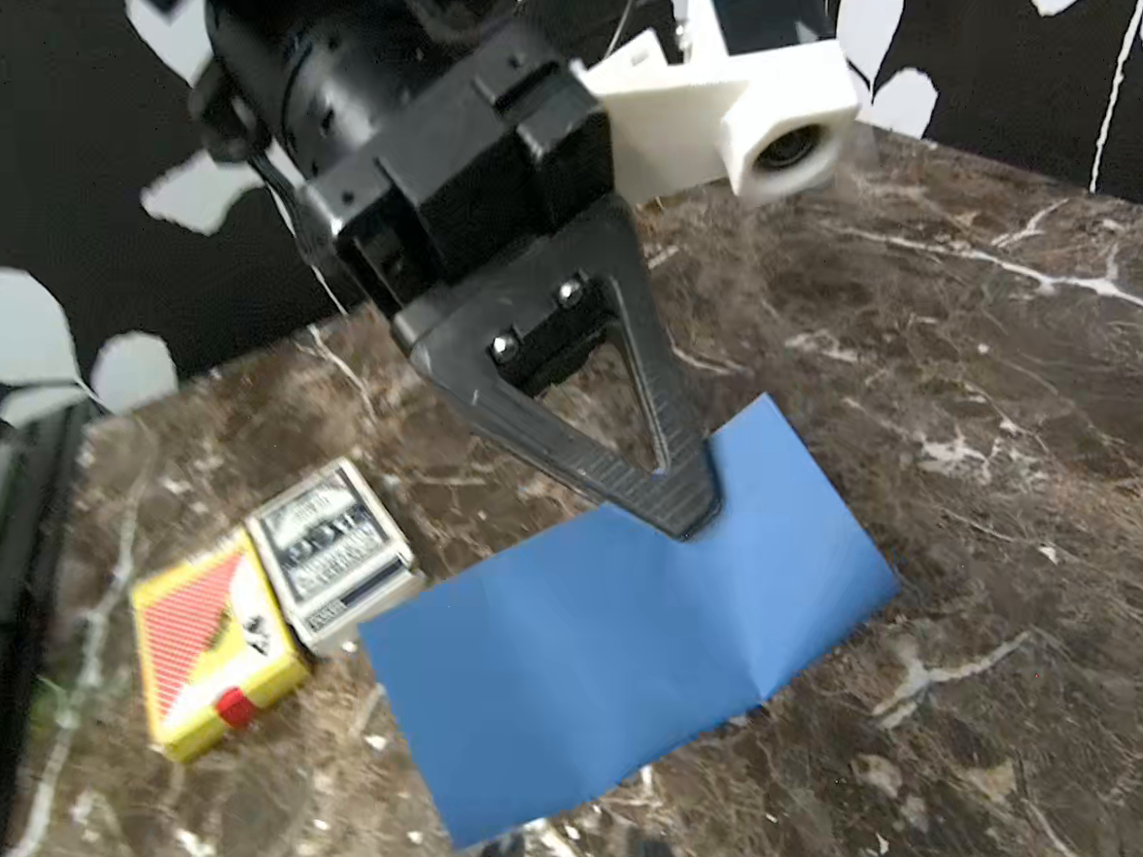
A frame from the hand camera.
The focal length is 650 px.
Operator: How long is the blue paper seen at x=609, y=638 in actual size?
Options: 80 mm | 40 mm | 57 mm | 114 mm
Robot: 114 mm
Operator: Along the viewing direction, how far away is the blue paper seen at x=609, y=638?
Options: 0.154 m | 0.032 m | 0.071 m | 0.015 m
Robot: 0.154 m
